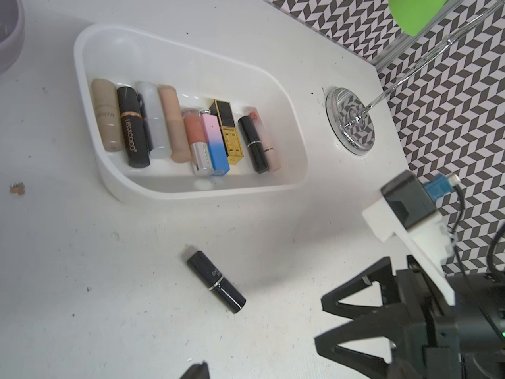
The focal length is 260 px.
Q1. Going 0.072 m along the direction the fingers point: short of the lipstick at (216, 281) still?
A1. Yep.

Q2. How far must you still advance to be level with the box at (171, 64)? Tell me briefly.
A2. Still 0.290 m.

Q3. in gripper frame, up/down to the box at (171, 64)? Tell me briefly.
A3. About 0.097 m up.

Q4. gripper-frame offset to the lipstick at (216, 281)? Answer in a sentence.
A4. Move the gripper 0.078 m left, 0.105 m down and 0.171 m forward.

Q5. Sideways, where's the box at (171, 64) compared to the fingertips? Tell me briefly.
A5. Looks like 0.135 m left.

